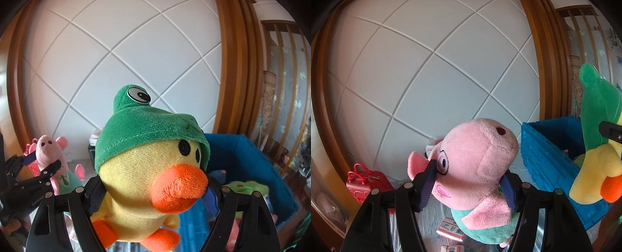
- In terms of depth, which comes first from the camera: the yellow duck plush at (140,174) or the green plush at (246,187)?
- The yellow duck plush
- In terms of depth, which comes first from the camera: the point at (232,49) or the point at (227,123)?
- The point at (232,49)
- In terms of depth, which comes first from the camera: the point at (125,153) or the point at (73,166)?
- The point at (125,153)
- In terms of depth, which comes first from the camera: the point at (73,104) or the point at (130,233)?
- The point at (130,233)
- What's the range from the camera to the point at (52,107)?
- Approx. 0.599 meters
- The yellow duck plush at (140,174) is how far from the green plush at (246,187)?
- Approx. 0.468 meters
